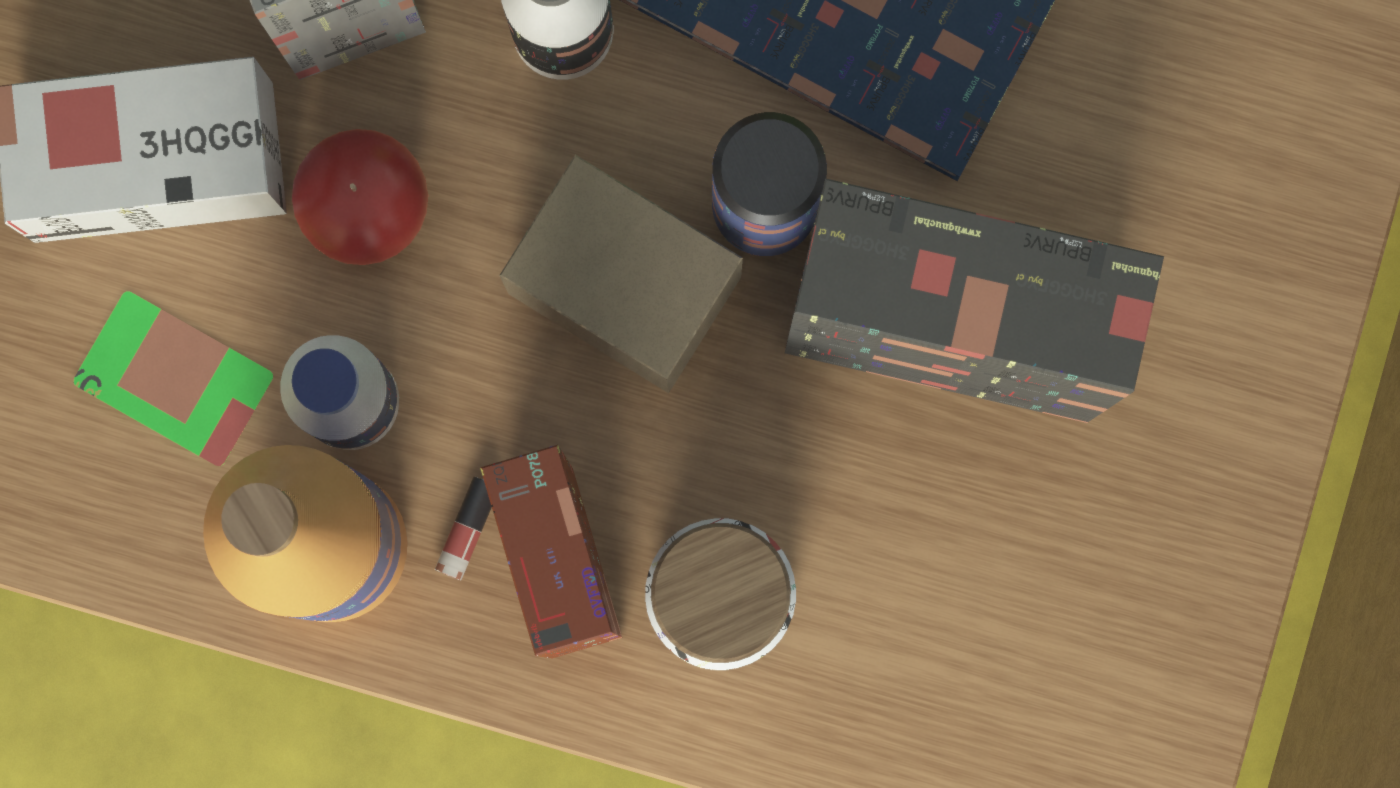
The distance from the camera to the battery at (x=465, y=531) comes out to 6 ft.
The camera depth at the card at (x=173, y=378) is 6 ft.
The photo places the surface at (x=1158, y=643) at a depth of 6 ft.
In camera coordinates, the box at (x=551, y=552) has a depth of 5 ft.
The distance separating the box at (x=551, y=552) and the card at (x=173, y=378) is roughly 1 ft.
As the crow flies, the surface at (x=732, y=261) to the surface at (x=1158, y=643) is 1 ft.
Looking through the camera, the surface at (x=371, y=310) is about 6 ft away.
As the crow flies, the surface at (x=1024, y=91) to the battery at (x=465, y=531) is 1 ft.
